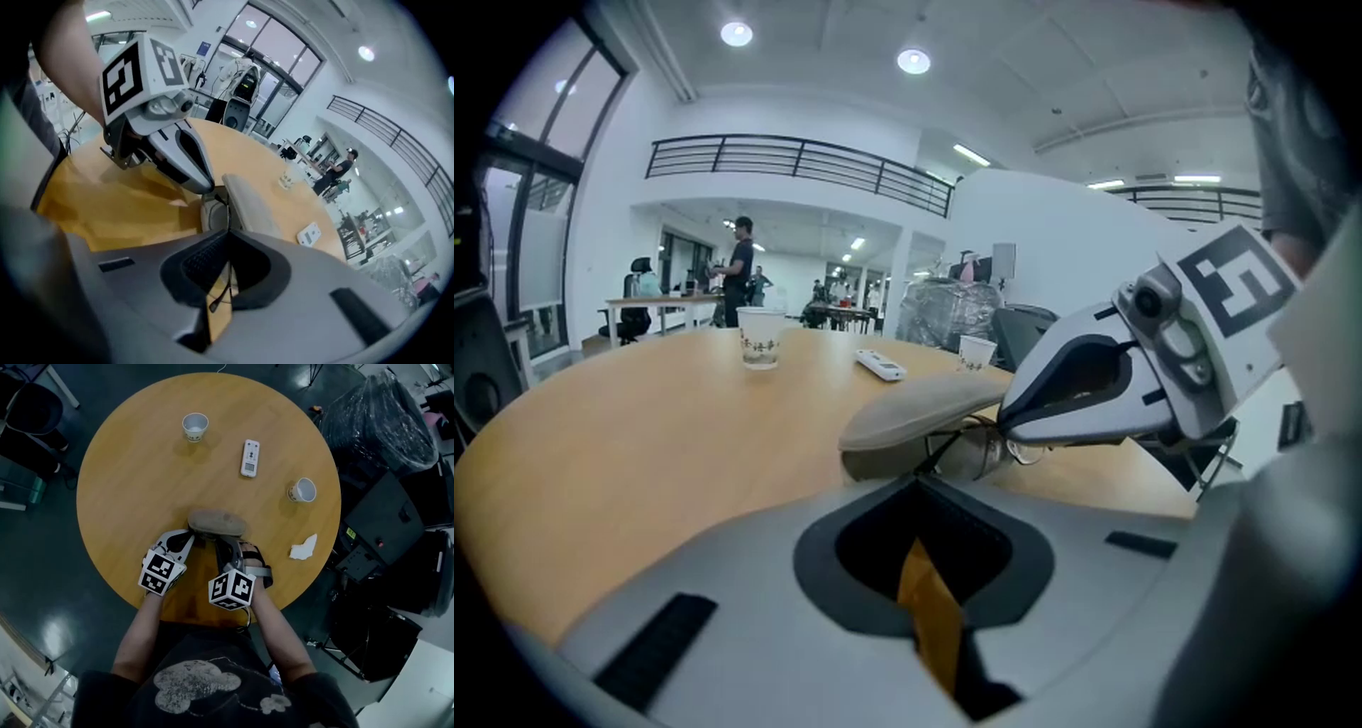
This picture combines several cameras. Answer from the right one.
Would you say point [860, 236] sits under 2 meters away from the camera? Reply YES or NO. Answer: NO
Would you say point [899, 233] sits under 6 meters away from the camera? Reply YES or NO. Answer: YES
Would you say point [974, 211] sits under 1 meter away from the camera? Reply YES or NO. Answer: NO
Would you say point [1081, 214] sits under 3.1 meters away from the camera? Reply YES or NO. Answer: YES
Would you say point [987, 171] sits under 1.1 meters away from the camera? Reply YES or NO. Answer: NO
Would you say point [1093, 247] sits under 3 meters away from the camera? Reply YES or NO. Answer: YES
